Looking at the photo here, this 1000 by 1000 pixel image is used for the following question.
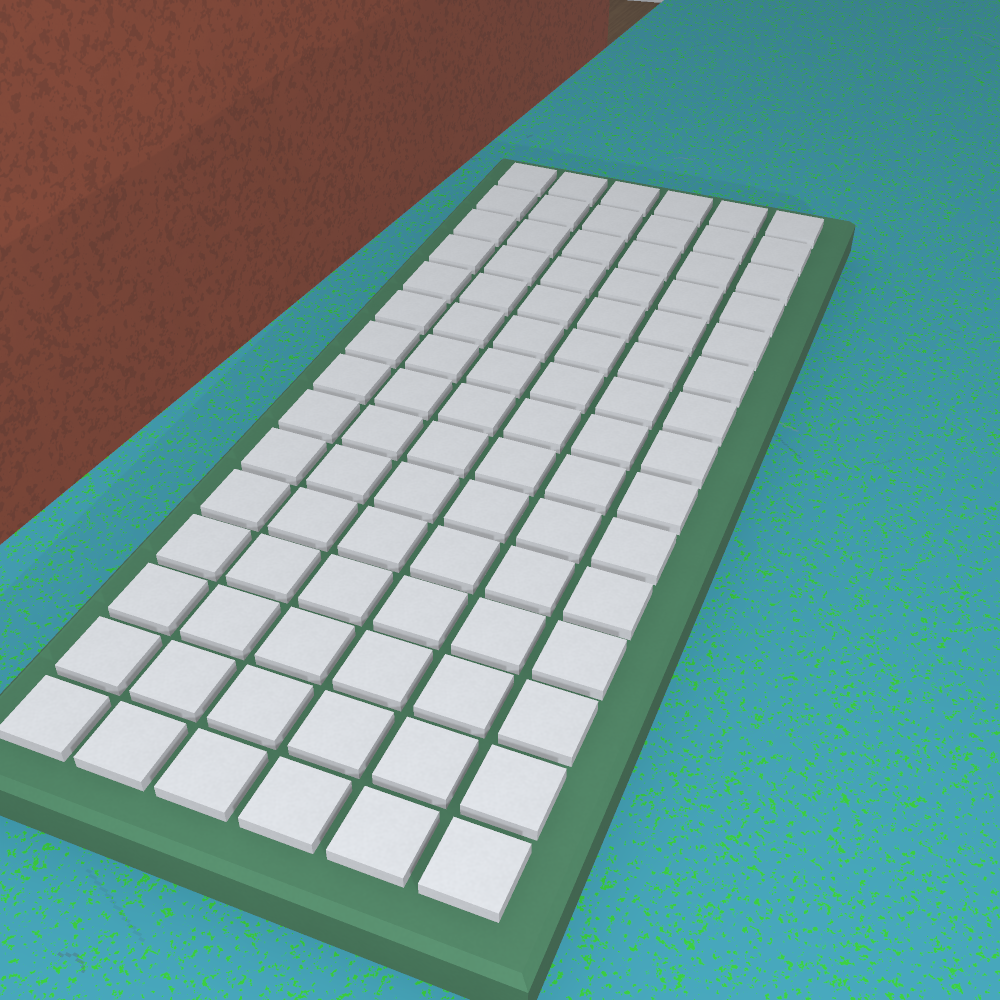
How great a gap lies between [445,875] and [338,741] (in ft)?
0.127

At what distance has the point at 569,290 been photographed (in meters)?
0.399

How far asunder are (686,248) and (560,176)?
65 mm

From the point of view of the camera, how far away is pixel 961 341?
1.330 feet

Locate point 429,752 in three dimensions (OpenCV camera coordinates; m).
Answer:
(-0.014, 0.051, 0.260)

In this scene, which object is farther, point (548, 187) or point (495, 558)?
point (548, 187)

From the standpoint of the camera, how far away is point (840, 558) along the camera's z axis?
329mm

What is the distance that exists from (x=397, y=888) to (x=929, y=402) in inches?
8.89

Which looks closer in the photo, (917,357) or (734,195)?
(917,357)

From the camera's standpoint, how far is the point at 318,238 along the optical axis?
943 mm

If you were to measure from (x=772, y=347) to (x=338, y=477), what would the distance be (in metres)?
0.136

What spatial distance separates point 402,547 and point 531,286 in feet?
0.423

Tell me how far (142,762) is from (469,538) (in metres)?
0.092

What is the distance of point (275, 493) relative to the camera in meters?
0.322

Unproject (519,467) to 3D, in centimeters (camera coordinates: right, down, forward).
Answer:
(0.5, -0.8, 33.0)

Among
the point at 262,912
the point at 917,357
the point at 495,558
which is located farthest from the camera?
the point at 917,357

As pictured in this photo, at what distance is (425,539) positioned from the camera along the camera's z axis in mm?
313

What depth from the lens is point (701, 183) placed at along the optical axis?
19.23 inches

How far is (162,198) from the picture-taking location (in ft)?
2.546

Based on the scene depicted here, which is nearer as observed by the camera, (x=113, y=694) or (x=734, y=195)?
(x=113, y=694)

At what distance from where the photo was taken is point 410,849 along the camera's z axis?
9.53 inches

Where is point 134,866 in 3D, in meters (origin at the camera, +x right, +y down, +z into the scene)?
(-0.072, 0.072, 0.256)

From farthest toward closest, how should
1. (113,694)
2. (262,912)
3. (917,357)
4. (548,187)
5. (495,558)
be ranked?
(548,187) > (917,357) > (495,558) > (113,694) > (262,912)
